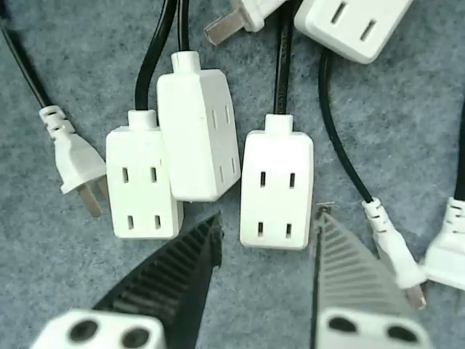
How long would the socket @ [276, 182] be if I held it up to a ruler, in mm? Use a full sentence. The true length of the socket @ [276, 182], not its pixel size, is 56 millimetres.
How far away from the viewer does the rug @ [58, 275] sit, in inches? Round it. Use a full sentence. The camera is separated from the rug @ [58, 275] by 7 inches.
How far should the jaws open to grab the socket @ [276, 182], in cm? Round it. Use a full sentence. Side to side, the width of the socket @ [276, 182] is about 3 centimetres.
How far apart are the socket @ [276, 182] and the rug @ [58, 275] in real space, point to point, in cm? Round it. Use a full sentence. The actual distance between the socket @ [276, 182] and the rug @ [58, 275] is close to 14 centimetres.
